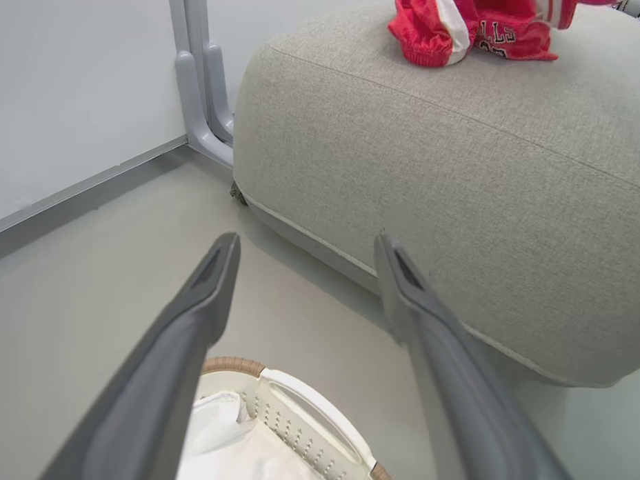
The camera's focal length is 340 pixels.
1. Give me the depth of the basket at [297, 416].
296 millimetres.
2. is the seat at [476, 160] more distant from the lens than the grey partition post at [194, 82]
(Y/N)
N.
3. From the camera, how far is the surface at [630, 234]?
277 millimetres.
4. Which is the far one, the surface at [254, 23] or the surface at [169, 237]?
The surface at [254, 23].
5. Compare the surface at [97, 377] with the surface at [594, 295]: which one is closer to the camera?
The surface at [594, 295].
